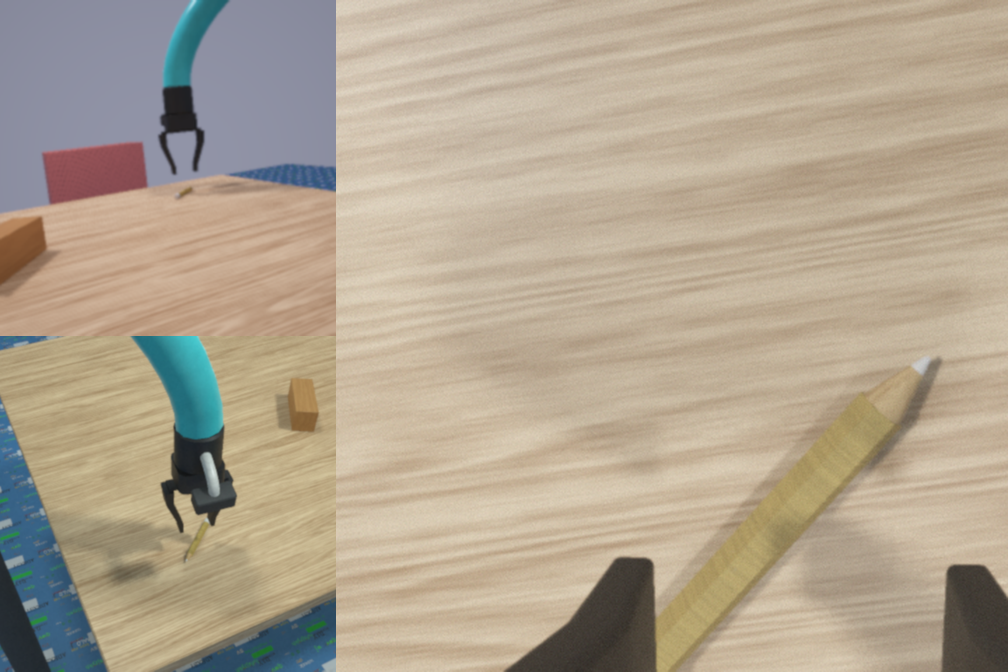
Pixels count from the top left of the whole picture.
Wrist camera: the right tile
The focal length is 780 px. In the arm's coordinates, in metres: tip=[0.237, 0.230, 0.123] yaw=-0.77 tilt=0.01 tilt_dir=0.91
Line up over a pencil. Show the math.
Pencil: pixel (784, 515)
Spot straight below the gripper: (799, 520)
Error right in the image ~ -0.004 m
Error up in the image ~ 0.001 m
Image right, in the arm's axes = (cos(yaw), sin(yaw)) = (cos(-0.77), sin(-0.77)) = (0.718, -0.696)
Image up, in the arm's axes = (-sin(yaw), cos(yaw)) = (0.696, 0.718)
Move = error right * image right + error up * image up = -0.004 * (0.718, -0.696) + 0.001 * (0.696, 0.718) = (-0.002, 0.004) m
Goal = tip + move = (0.237, 0.230) + (-0.002, 0.004) = (0.235, 0.234) m
Distance to move = sqrt((-0.002)**2 + 0.004**2) = 0.004 m
Lined up to begin with (within 0.02 m)? 0.004 < 0.02, so yes
